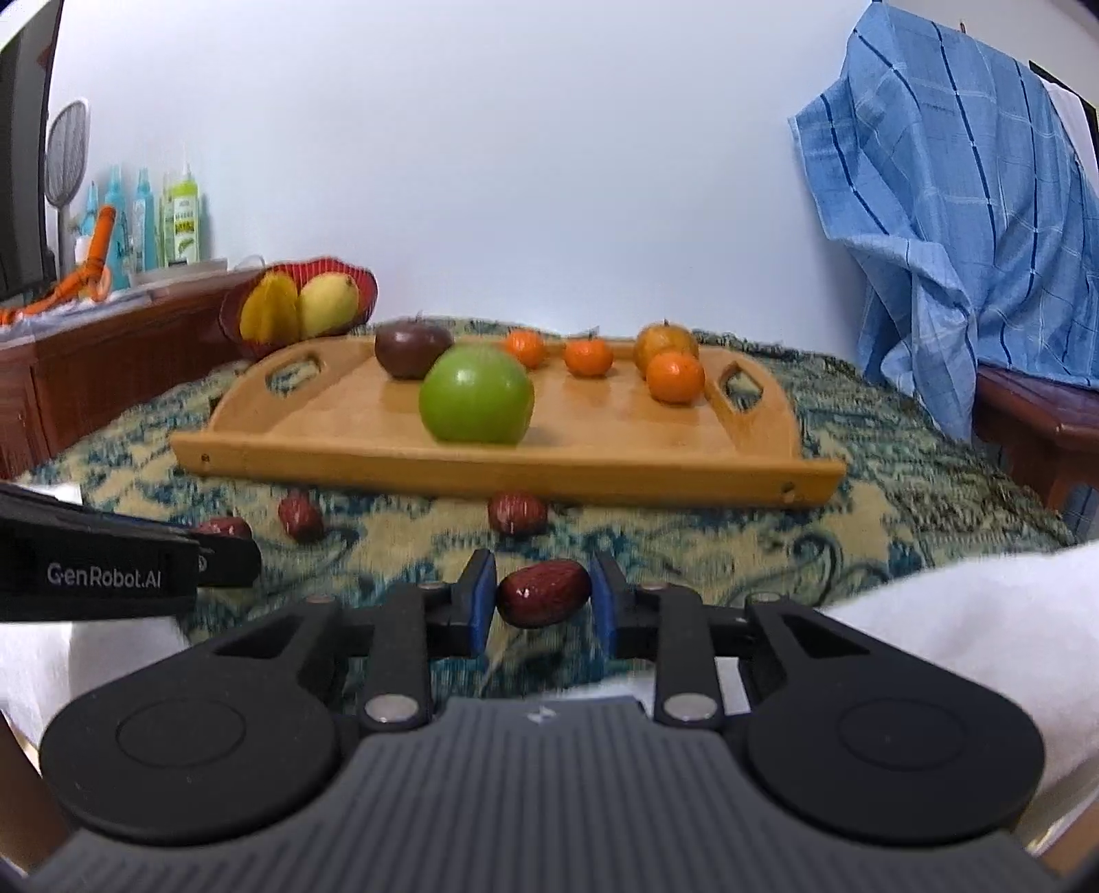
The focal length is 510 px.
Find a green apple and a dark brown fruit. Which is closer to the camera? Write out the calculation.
Green apple: pixel (479, 392), depth ~ 24.4 cm
Dark brown fruit: pixel (543, 593), depth ~ 13.0 cm
Compare the depths: 13.0 < 24.4
Answer: dark brown fruit
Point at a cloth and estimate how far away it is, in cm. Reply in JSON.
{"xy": [940, 159], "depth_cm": 48.9}
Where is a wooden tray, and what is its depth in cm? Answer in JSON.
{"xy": [757, 463], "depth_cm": 22.9}
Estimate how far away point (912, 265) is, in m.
0.492
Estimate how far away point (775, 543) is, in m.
0.218
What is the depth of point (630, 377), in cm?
41.5
